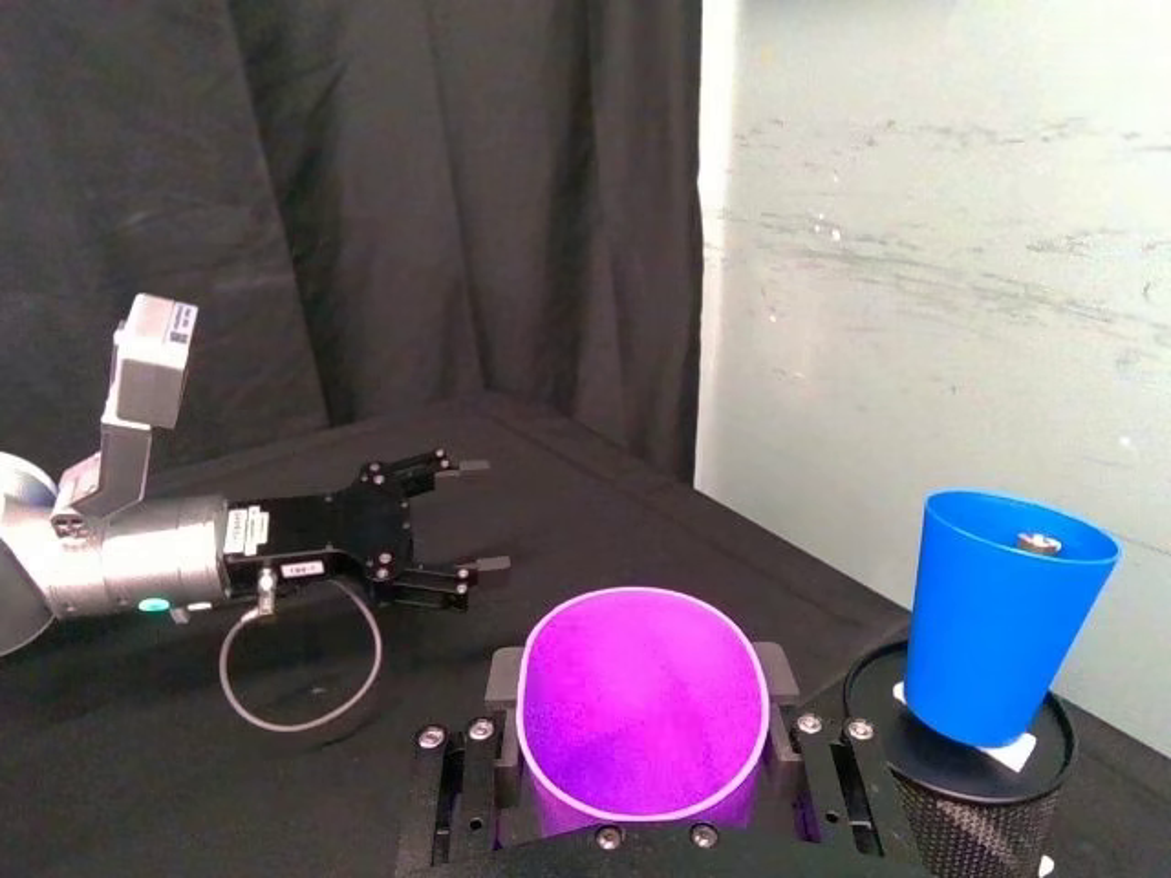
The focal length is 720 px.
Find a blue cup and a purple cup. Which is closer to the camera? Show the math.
Blue cup: at (1001, 608), depth ≈ 24.2 cm
Purple cup: at (644, 694), depth ≈ 16.7 cm
Depths: 16.7 < 24.2
Closer: purple cup
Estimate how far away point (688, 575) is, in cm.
54.7
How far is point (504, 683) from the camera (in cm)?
14.9
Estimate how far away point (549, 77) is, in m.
0.797
